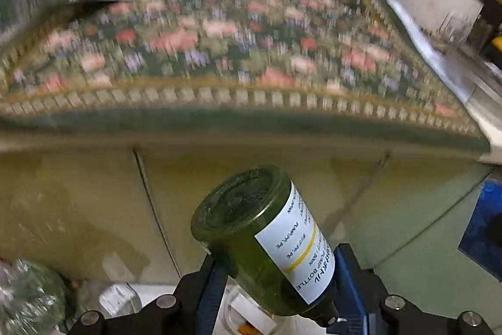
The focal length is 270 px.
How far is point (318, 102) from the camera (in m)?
0.261
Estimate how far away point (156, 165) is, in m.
0.296
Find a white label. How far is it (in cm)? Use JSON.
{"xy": [294, 241], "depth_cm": 8.8}
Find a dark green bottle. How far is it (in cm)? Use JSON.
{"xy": [255, 222], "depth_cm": 8.1}
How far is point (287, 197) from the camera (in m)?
0.087
